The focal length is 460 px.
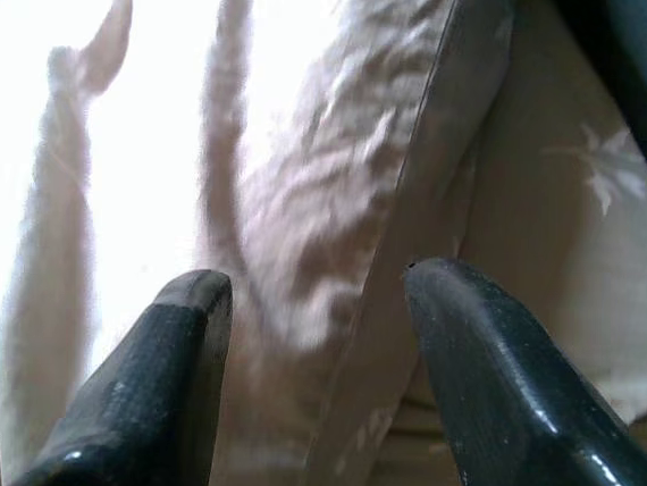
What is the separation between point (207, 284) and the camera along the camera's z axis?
8.6cm

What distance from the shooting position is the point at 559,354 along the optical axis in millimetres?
62

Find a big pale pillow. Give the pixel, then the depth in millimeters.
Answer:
(299, 186), 164 millimeters

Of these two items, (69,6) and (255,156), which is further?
(69,6)

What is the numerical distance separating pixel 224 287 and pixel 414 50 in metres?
0.153

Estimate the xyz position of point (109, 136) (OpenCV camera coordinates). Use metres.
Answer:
(-0.095, -0.047, 0.205)

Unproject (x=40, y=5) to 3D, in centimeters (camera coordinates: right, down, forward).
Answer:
(-18.2, -15.3, 29.5)

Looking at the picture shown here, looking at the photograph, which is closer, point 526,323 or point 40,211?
point 526,323

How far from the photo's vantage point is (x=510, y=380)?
0.197ft

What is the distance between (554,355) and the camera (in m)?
0.062

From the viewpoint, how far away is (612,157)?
31.5cm

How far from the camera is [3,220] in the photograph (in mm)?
194

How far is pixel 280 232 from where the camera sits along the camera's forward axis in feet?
0.508

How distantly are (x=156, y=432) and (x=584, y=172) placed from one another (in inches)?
13.07

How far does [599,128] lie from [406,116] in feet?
0.711

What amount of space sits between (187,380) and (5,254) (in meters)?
0.161

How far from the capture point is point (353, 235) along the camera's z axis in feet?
0.526

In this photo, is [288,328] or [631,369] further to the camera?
[631,369]
